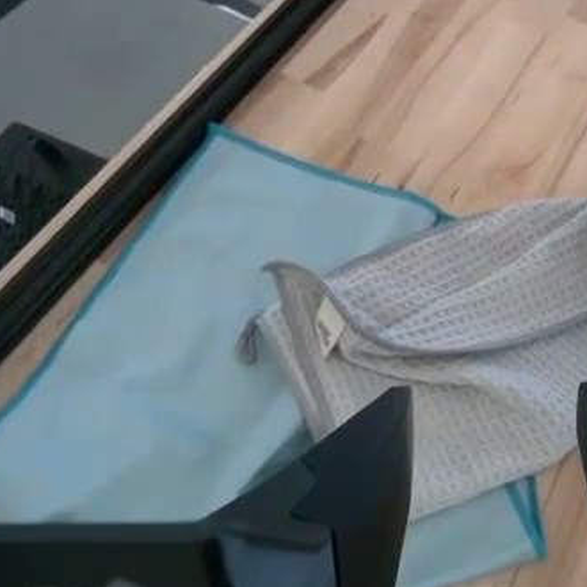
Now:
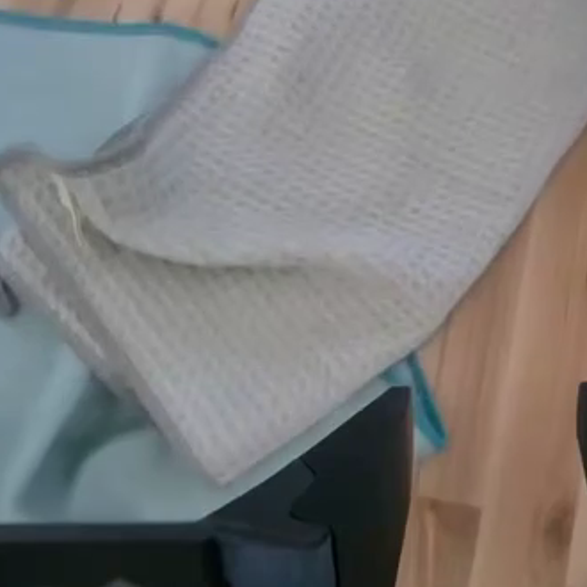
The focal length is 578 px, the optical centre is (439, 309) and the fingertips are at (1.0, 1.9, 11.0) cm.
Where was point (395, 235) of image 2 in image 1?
[541, 380]
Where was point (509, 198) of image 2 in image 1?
out of view
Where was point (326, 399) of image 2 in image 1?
[463, 490]
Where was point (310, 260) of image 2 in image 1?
[475, 382]
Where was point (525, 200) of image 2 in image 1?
out of view
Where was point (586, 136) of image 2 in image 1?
out of view
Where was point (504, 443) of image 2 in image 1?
out of view
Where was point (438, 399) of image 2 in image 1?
[545, 516]
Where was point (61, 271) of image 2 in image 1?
[301, 342]
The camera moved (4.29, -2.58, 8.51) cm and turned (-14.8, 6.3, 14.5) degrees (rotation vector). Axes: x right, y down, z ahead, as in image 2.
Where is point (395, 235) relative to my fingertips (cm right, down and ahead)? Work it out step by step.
In image 1: (541, 380)
Lens distortion: small
With the camera's turn undone = (541, 380) rotated by (14.8, -6.3, -14.5) degrees = (473, 212)
Parallax in x = 473 - 395 = 78 px
Pixels from centre = 473 - 439 = 34 px
Depth = (focal length * move right - pixels from centre * move ahead) / parallax = (578 * 4.29 - 34 * 8.51) / 78 = (2479.62 - 289.34) / 78 = 2190.28 / 78 = 28.1 cm
Right of the camera = (x - centre x) * depth / focal length = (395 - 439) * 28.1 / 578 = -2.1 cm
Down from the camera = (y - centre y) * depth / focal length = (235 - 309) * 28.1 / 578 = -3.6 cm
From the fingertips = (right, down, depth) - fingertips = (-2.1, -3.6, 28.1) - (1.0, 1.9, 11.0) = (-3.1, -5.5, 17.1) cm
Between the fingers? no
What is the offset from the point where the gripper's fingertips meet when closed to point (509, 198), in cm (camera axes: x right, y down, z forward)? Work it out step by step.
In image 1: out of view, so can't triangulate
Estimated depth ~ 29.6 cm
Right of the camera = (x - centre x) * depth / focal length = (509 - 439) * 29.6 / 578 = 3.6 cm
Down from the camera = (y - centre y) * depth / focal length = (198 - 309) * 29.6 / 578 = -5.7 cm
From the fingertips = (right, down, depth) - fingertips = (3.6, -5.7, 29.6) - (1.0, 1.9, 11.0) = (2.6, -7.6, 18.6) cm
Between the fingers? no
